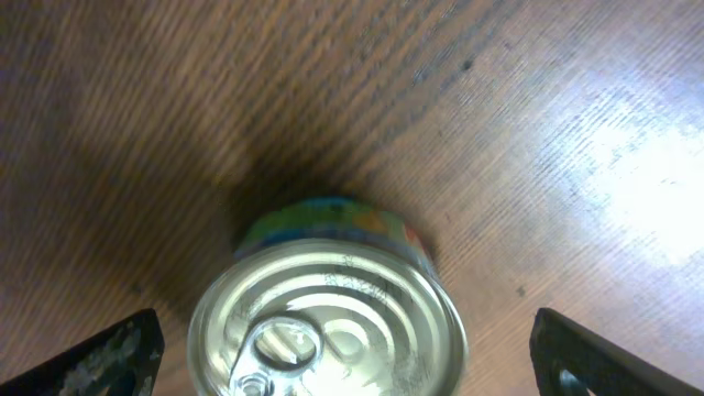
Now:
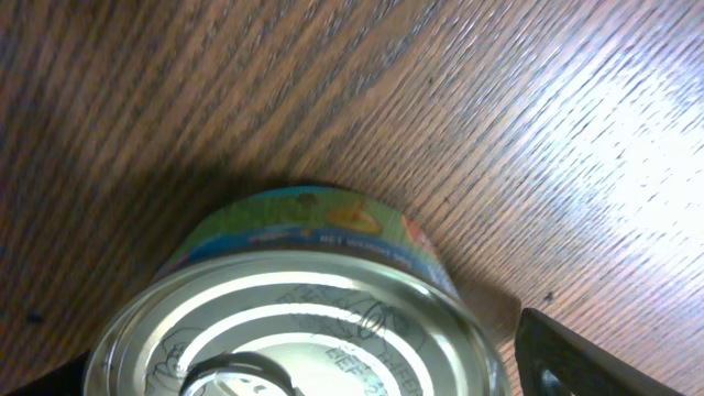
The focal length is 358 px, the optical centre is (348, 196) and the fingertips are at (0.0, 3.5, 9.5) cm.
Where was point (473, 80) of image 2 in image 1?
[470, 135]
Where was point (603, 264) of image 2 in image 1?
[560, 268]
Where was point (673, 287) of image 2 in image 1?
[613, 287]
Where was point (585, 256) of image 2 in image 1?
[548, 262]
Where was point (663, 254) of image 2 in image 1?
[604, 262]
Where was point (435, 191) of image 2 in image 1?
[438, 209]
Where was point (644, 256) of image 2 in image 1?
[589, 262]
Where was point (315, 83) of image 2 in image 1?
[359, 132]
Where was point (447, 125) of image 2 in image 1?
[449, 164]
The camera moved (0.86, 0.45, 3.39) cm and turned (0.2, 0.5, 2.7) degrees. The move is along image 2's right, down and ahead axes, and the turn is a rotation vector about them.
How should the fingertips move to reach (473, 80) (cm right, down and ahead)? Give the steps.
Match in image 1: (470, 135)
Lens distortion: small
Corrected for the turn = (470, 135) rotated by (-0.2, -0.5, -2.7) degrees = (463, 131)
Parallax in y = 131 - 80 = 51 px
Pixels from centre = 131 - 196 = -65 px
Depth = (focal length * move down - pixels from centre * move ahead) / parallax = (358 * 0.45 - (-65) * 3.39) / 51 = (161.1 - (-220.35)) / 51 = 381.45 / 51 = 7.5 cm
Right of the camera = (x - centre x) * depth / focal length = (473 - 348) * 7.5 / 358 = 2.6 cm
Down from the camera = (y - centre y) * depth / focal length = (80 - 196) * 7.5 / 358 = -2.4 cm
From the fingertips = (right, down, depth) - fingertips = (2.6, -2.4, 7.5) - (0.0, 3.5, 9.5) = (2.6, -5.9, -2.0) cm
Between the fingers? no
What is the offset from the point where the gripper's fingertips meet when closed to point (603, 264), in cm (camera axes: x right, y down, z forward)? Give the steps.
Match in image 1: (560, 268)
Lens distortion: small
Corrected for the turn = (560, 268) rotated by (-0.2, -0.5, -2.7) degrees = (559, 259)
Parallax in x = 559 - 603 = -44 px
Pixels from centre = 559 - 348 = 211 px
Depth = (focal length * move right - pixels from centre * move ahead) / parallax = (358 * 0.86 - 211 * 3.39) / (-44) = (307.88 - 715.29) / (-44) = -407.41 / (-44) = 9.3 cm
Right of the camera = (x - centre x) * depth / focal length = (603 - 348) * 9.3 / 358 = 6.6 cm
Down from the camera = (y - centre y) * depth / focal length = (264 - 196) * 9.3 / 358 = 1.8 cm
From the fingertips = (right, down, depth) - fingertips = (6.6, 1.8, 9.3) - (0.0, 3.5, 9.5) = (6.6, -1.7, -0.2) cm
Between the fingers? no
